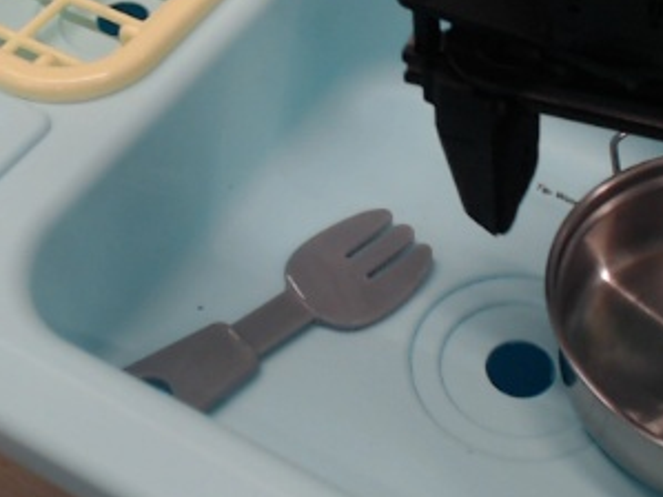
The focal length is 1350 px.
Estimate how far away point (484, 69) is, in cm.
29.7
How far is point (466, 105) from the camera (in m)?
0.298
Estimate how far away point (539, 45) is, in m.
0.281
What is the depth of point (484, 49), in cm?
29.6
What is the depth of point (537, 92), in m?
0.299
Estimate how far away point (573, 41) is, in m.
0.275
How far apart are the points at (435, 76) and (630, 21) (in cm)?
4.9
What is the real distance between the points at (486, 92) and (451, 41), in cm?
1.4
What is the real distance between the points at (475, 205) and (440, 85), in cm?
4.0
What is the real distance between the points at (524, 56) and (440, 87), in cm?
2.1
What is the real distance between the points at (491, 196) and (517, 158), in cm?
1.6
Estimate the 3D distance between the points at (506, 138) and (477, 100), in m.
0.022
